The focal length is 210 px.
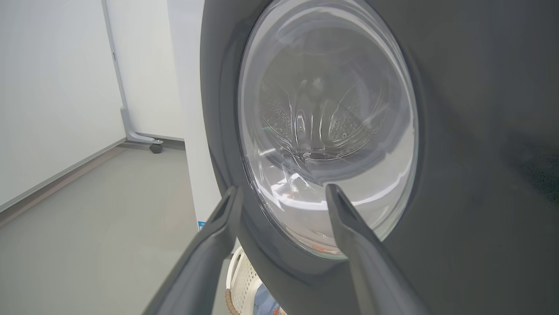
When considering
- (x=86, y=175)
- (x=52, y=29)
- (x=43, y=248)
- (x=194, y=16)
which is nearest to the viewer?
(x=194, y=16)

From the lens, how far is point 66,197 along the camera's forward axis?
0.785m

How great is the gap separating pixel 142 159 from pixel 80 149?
0.253 meters

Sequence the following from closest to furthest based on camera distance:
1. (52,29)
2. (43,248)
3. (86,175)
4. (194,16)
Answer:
1. (194,16)
2. (43,248)
3. (52,29)
4. (86,175)

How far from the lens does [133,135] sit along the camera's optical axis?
3.757 feet

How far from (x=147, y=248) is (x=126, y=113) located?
2.621 ft

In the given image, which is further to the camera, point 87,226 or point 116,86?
point 116,86

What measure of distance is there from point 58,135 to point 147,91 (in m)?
0.408

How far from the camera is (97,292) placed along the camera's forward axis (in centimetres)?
49.3

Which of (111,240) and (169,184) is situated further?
(169,184)

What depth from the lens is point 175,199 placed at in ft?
2.741

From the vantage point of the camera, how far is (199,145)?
47.0cm

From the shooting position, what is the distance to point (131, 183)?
899mm

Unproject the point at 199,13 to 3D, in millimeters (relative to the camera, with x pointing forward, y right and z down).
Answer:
(362, -132, -238)

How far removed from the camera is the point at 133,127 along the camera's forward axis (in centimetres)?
115.1

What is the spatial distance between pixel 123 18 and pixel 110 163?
2.154ft

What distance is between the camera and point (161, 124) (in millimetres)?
1129

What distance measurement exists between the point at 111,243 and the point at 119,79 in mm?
813

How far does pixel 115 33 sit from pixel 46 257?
0.933 meters

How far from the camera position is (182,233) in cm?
68.5

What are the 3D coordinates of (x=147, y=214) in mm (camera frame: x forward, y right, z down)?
(748, -468, 201)

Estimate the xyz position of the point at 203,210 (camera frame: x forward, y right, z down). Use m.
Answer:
(0.544, -0.193, 0.136)

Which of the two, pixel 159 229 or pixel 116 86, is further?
pixel 116 86
